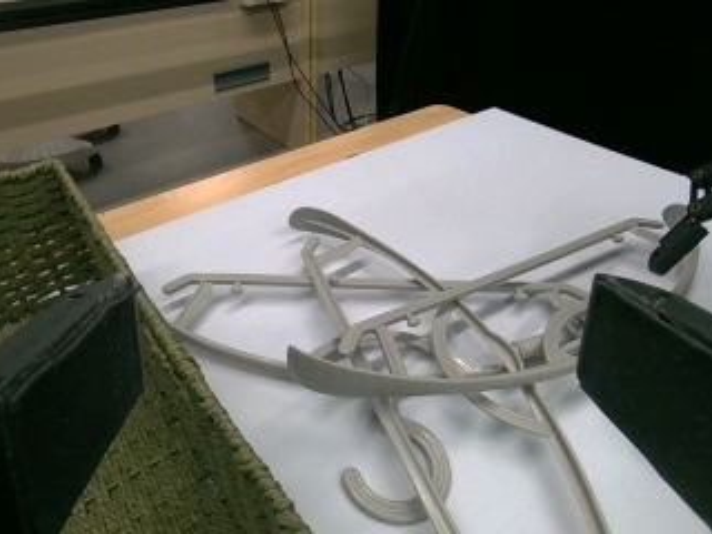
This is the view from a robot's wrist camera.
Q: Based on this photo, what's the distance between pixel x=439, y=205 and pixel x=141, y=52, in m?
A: 1.184
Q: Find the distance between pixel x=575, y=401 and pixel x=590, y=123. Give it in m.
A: 0.940
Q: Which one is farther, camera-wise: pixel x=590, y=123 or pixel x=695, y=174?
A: pixel x=590, y=123
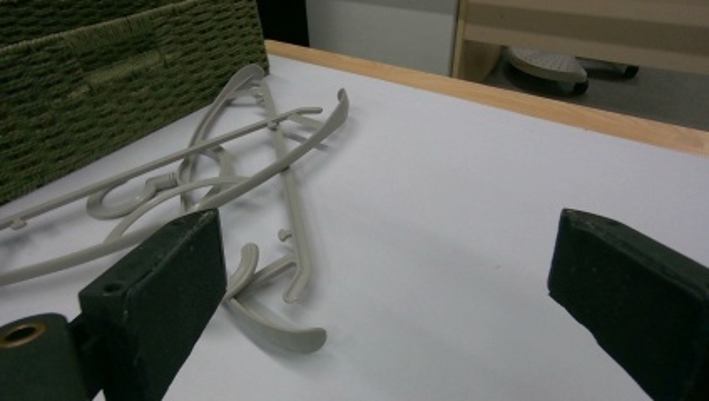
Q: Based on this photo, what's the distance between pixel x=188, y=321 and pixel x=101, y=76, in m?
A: 0.398
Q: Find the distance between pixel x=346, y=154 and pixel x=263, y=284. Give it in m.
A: 0.167
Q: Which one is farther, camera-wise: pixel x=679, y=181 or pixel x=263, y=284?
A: pixel x=679, y=181
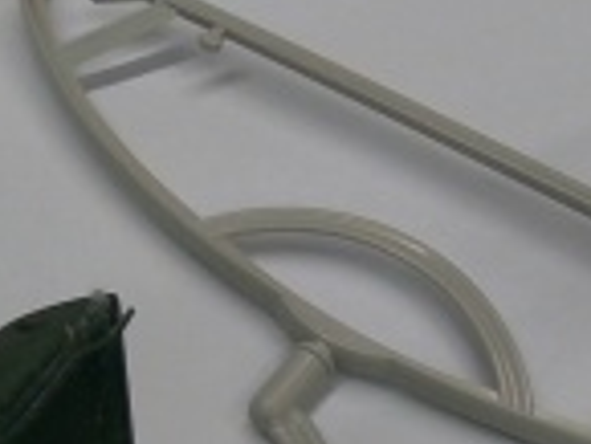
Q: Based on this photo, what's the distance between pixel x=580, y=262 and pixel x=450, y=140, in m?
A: 0.072
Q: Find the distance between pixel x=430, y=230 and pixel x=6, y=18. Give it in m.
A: 0.200
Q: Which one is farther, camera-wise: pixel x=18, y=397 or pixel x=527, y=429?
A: pixel x=527, y=429
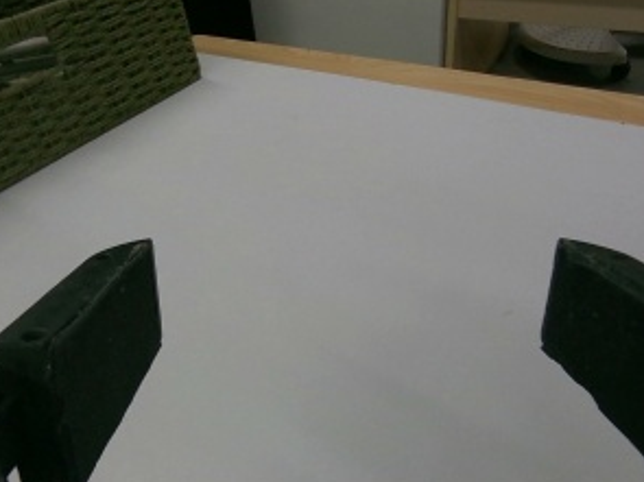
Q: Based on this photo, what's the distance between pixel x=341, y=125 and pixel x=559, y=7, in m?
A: 1.144
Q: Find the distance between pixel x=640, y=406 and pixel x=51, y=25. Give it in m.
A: 0.470
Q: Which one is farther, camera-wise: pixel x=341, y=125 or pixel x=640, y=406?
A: pixel x=341, y=125
